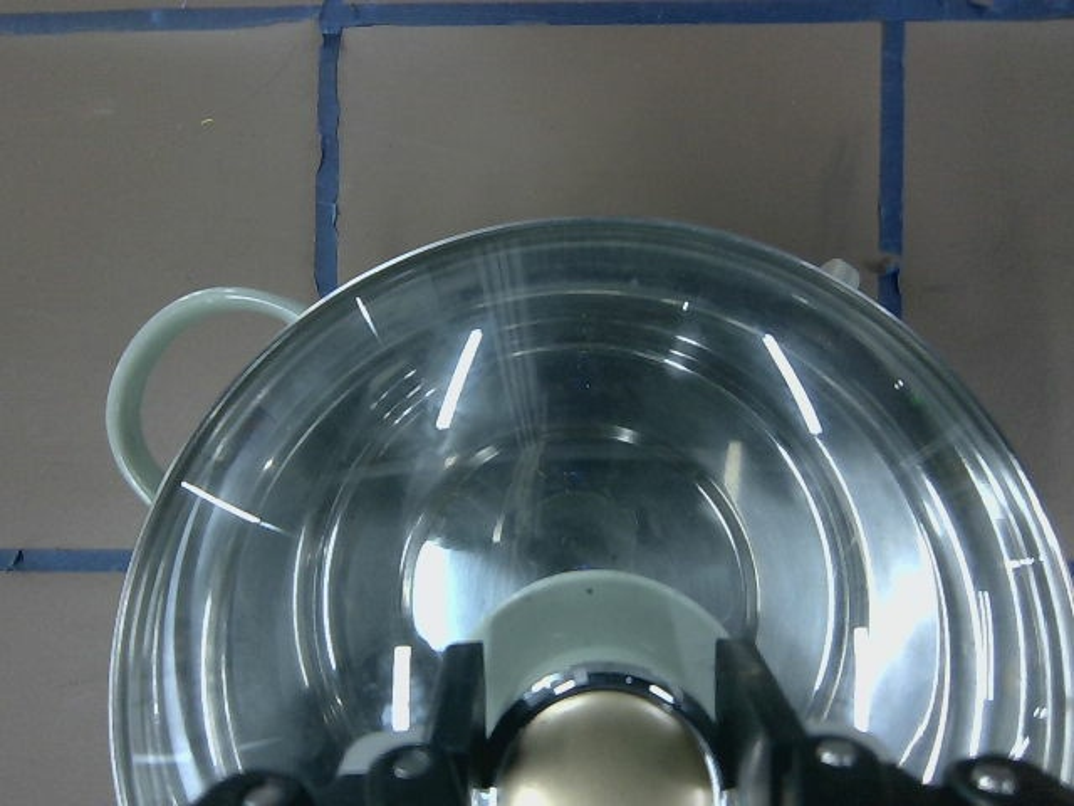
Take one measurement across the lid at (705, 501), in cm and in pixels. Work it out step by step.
True size: about 22.0 cm
Edge pixels: (150, 518), (1032, 492)
Size in the image = sqrt((1032 - 150)^2 + (518 - 492)^2) = 882 px
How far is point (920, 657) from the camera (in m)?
0.21
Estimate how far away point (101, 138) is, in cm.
33.8
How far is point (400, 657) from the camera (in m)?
0.27
